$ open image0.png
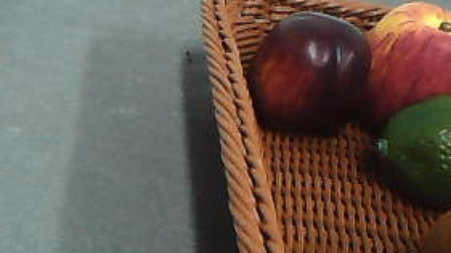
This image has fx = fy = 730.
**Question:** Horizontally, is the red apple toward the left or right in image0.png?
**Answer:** Right

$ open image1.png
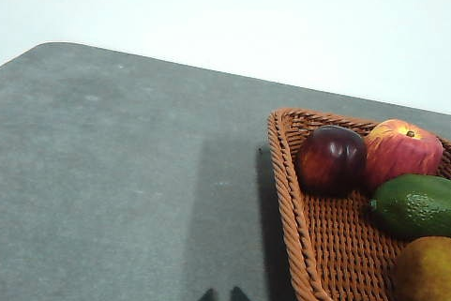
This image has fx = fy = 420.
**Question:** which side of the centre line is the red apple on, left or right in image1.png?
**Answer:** Right

